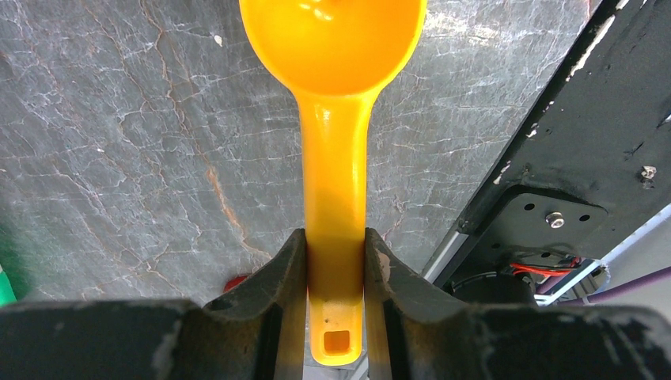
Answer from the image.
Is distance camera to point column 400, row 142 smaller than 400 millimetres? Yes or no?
yes
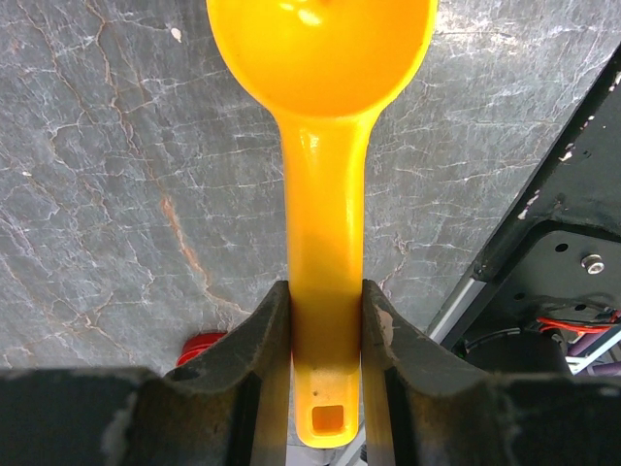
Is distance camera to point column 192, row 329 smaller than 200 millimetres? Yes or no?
no
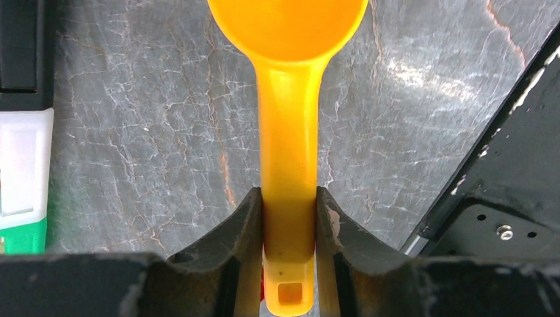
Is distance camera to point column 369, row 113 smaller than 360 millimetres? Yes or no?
yes
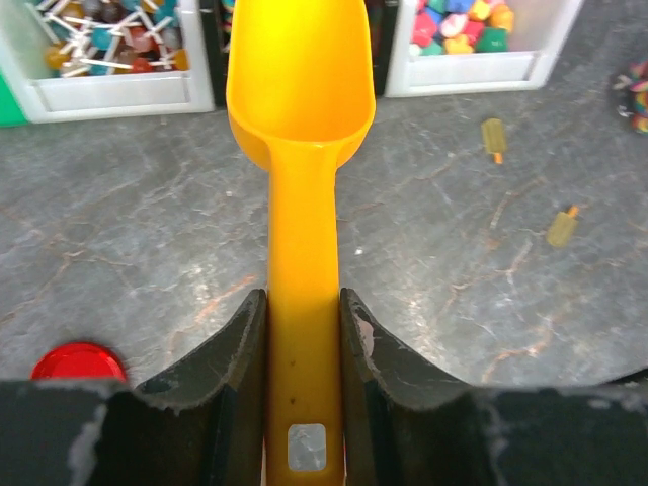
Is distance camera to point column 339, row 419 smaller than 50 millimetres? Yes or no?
no
